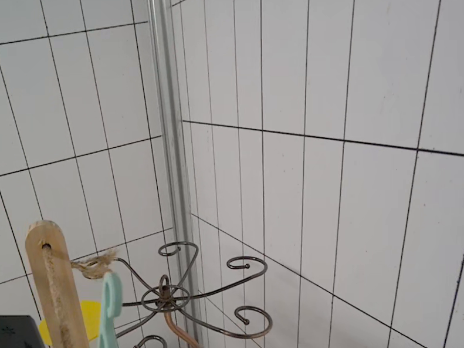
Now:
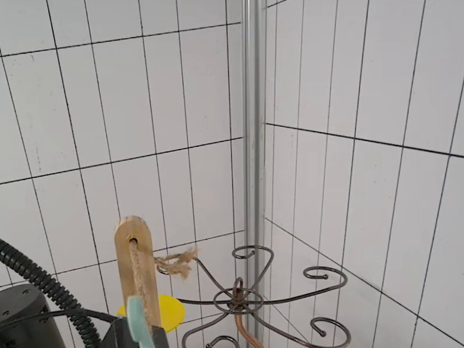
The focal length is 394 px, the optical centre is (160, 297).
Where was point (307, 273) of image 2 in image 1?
[230, 264]
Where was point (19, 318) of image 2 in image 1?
moved
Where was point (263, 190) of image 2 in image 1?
[187, 187]
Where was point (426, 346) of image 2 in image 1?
[343, 322]
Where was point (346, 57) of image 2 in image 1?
[247, 53]
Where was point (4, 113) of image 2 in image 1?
out of view
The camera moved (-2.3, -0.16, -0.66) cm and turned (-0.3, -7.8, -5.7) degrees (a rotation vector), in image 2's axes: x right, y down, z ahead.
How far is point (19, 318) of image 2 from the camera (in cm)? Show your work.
Match in image 1: it moved, so can't triangulate
Estimated depth ≈ 24.3 cm
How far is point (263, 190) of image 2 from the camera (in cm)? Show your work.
Match in image 1: (187, 187)
Lens distortion: small, but non-square pixels can throw off triangulation
Estimated depth ≈ 75.4 cm
